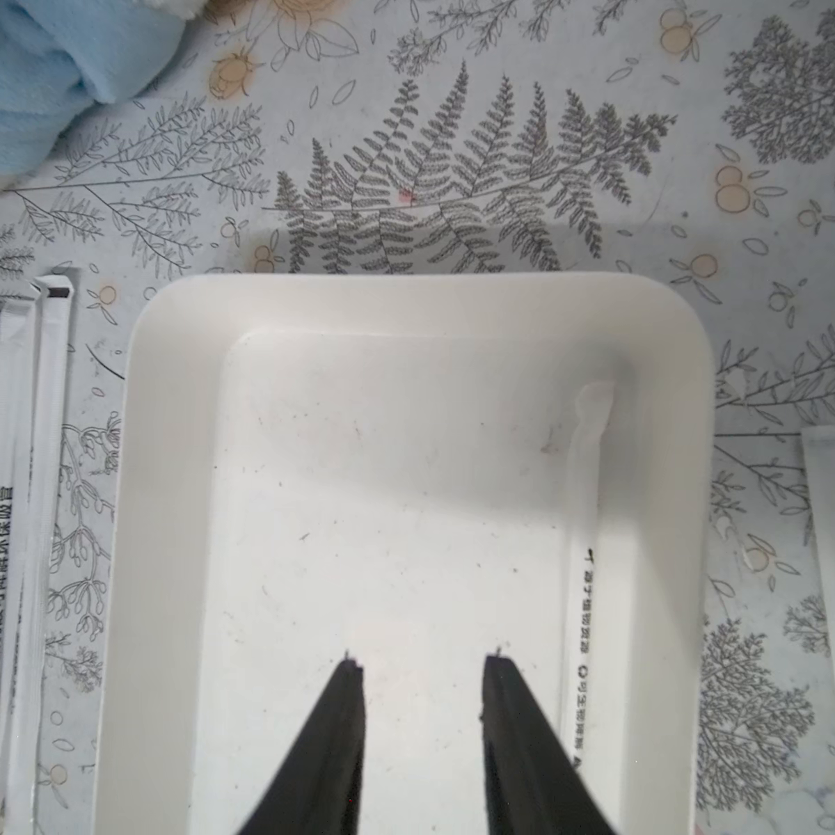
<question>Should you shift left or right to be lined up with the box at (389, 515)?</question>
<answer>Left</answer>
<question>After going 2.4 in forward, am I still short of the box at (389, 515)?</question>
<answer>Yes</answer>
